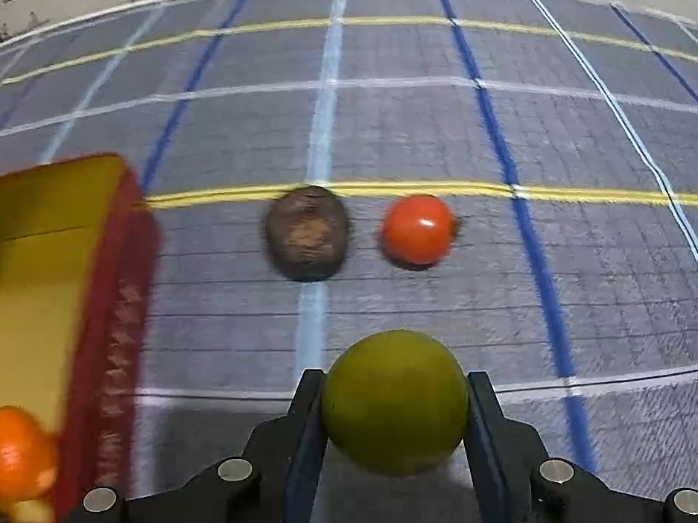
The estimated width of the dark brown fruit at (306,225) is 35 mm.
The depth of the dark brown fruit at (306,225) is 188 mm.
